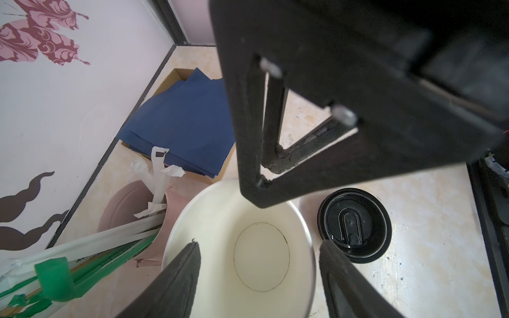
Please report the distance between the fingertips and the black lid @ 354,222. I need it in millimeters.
223 mm
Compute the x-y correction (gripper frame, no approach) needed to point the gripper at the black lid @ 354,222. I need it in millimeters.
right 143 mm; down 115 mm
